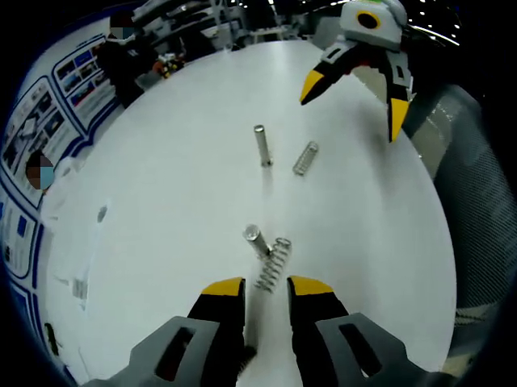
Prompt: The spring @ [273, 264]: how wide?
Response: 19mm

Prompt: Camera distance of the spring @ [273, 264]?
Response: 154mm

